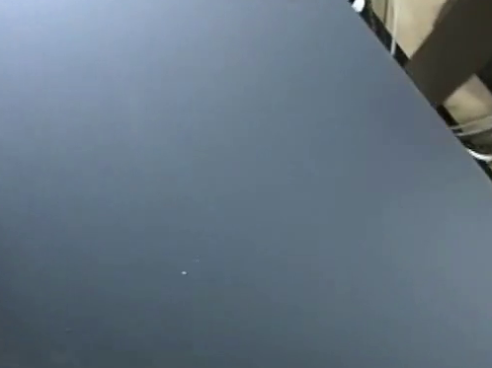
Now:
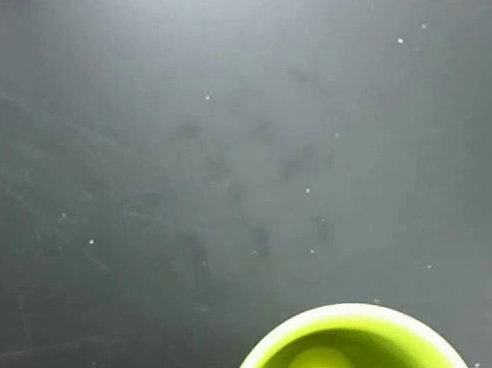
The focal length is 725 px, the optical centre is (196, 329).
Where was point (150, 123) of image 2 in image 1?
[37, 351]
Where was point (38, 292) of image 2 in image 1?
out of view
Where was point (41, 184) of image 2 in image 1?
out of view
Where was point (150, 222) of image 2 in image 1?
out of view
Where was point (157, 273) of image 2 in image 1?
out of view
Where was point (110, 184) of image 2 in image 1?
out of view
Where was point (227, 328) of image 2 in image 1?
out of view
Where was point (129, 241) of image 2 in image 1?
out of view
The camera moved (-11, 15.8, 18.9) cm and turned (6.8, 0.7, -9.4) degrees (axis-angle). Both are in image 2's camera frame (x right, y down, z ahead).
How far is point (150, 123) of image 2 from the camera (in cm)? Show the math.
Same point in image 1: (37, 351)
Lens distortion: small
Without the rotation = (37, 351) rotated by (-6.8, -0.7, 9.4) degrees = (18, 410)
Parallax in y = 410 − 123 = 287 px
Pixels from centre = 410 − 329 = 81 px
Depth = (focal length × move down − pixels from centre × move ahead) ÷ parallax = (725 × 15.8 − 81 × 18.9) ÷ 287 = (11455 − 1530.9) ÷ 287 = 9924.1 ÷ 287 = 34.6 cm
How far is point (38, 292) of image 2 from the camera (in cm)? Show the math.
Same point in image 1: out of view, so can't triangulate
Depth by eye ≈ 34.0 cm
